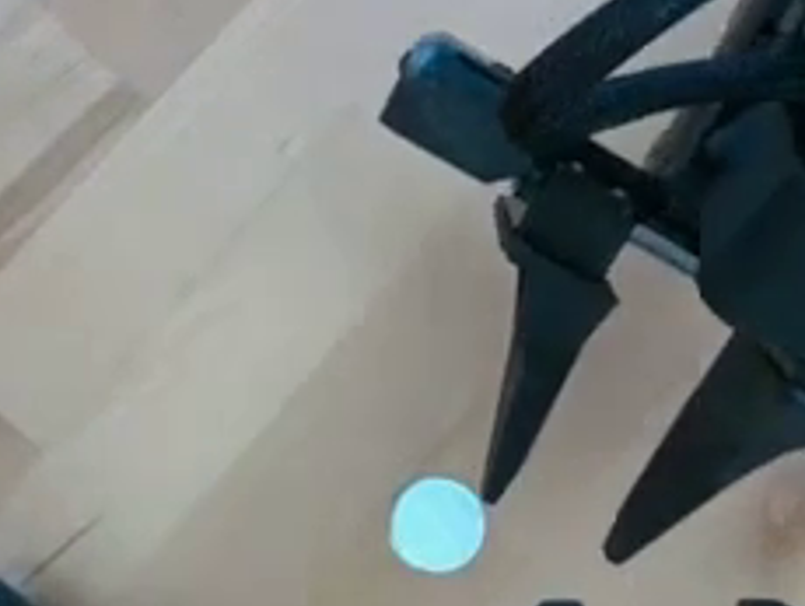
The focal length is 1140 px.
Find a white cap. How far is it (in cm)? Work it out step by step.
Location: (432, 527)
Edge pixels: (390, 525), (484, 525)
Apparent size = 484 - 390 = 94 px
Actual size ~ 3.1 cm
Depth = focal length * actual size / apparent size = 1140 * 3.1 / 94 = 37.6 cm
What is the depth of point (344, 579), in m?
0.376
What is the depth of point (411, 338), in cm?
37.7
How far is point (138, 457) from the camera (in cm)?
36.4
